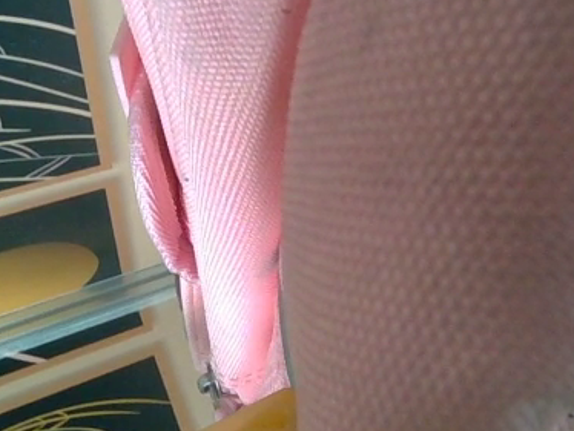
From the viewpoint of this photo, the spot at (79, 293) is 81.1 cm away.
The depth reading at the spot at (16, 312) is 78.7 cm.
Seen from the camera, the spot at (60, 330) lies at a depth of 80.0 cm.
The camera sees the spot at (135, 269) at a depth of 82.8 cm.
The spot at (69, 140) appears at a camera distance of 55.6 cm.
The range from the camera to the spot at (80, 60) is 48.0 cm.
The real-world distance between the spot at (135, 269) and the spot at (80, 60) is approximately 40.0 cm.
